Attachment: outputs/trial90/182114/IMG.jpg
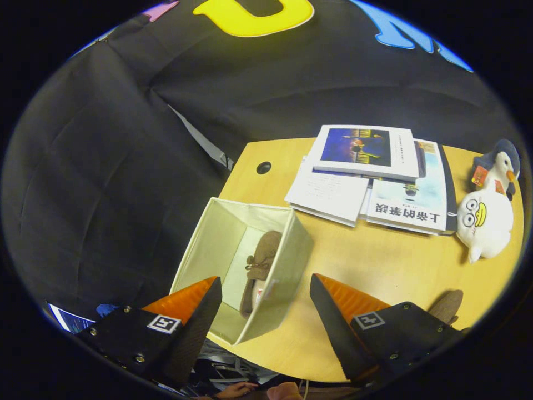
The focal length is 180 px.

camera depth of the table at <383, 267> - 292 millimetres
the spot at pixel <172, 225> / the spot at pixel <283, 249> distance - 764 millimetres
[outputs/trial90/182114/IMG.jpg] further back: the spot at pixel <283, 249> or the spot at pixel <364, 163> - The spot at pixel <364, 163>
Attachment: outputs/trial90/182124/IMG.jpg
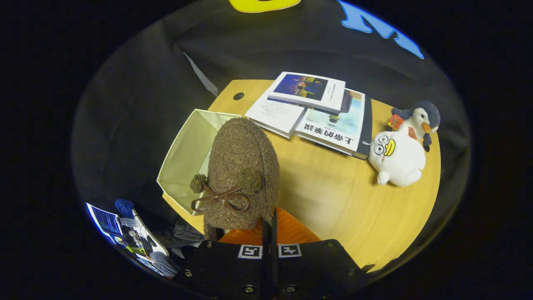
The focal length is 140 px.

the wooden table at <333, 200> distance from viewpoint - 330 millimetres
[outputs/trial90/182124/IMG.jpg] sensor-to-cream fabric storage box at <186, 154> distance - 393 millimetres
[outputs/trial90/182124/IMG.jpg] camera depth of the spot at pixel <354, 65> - 345 millimetres
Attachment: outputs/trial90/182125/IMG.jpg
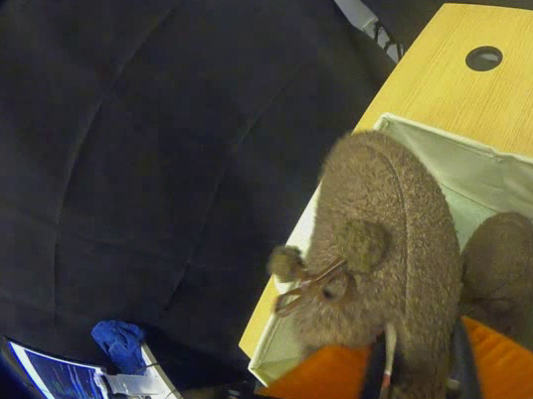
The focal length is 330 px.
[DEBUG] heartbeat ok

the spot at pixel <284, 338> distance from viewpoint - 263 millimetres
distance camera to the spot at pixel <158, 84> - 630 millimetres
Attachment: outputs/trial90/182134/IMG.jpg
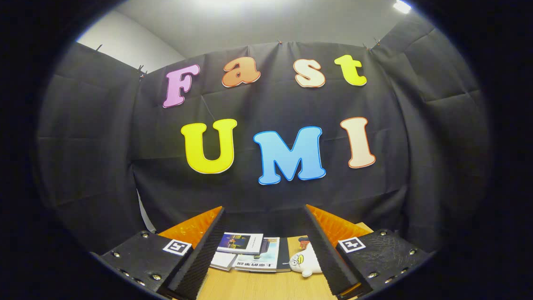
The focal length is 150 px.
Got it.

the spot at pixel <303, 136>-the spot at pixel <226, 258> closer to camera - The spot at pixel <226, 258>
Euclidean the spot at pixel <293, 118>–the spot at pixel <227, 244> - 771 millimetres
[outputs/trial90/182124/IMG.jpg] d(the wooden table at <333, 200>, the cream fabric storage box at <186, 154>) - 476 millimetres
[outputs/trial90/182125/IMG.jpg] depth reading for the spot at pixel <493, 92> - 339 millimetres
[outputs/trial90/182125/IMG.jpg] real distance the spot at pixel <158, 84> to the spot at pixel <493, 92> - 625 millimetres
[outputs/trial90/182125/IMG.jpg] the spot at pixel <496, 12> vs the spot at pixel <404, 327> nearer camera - The spot at pixel <404, 327>
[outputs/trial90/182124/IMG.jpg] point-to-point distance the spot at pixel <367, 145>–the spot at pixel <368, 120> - 105 millimetres
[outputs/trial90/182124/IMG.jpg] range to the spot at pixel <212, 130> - 482 millimetres
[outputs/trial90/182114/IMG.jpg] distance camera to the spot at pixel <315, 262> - 370 millimetres
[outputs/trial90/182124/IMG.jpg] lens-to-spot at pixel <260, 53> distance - 468 millimetres
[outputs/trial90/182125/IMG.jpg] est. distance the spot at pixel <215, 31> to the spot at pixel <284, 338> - 649 millimetres
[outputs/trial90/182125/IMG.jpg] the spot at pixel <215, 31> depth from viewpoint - 612 millimetres
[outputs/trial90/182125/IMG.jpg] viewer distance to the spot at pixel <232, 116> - 736 millimetres
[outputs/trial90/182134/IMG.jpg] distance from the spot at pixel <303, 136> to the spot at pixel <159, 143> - 877 millimetres
